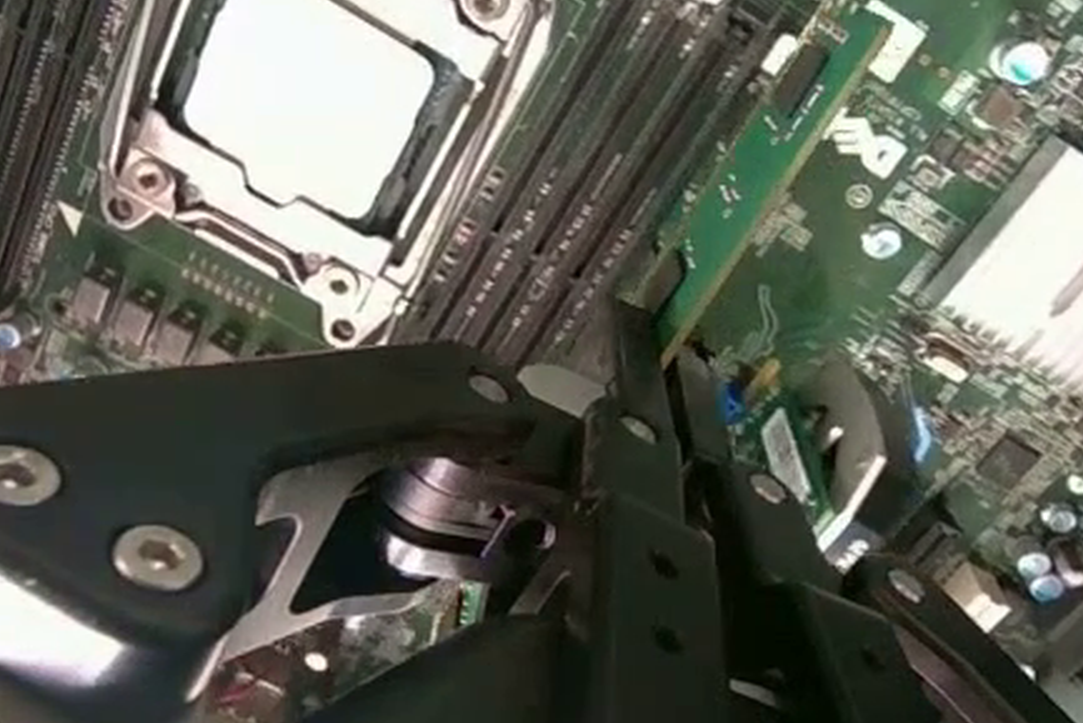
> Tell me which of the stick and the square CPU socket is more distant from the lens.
square CPU socket
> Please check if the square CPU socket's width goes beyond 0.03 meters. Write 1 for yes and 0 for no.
1
